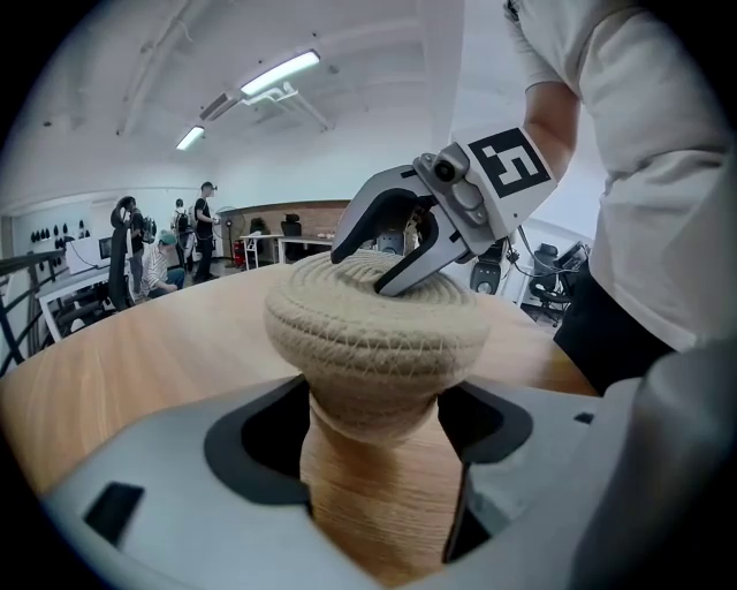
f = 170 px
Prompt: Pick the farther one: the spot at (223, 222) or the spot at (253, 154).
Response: spot at (223, 222)

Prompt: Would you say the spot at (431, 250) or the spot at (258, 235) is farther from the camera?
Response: spot at (258, 235)

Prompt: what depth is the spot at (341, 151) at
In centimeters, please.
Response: 252

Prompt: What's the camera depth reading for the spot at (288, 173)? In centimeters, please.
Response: 289

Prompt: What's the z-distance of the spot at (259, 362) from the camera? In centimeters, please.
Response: 17

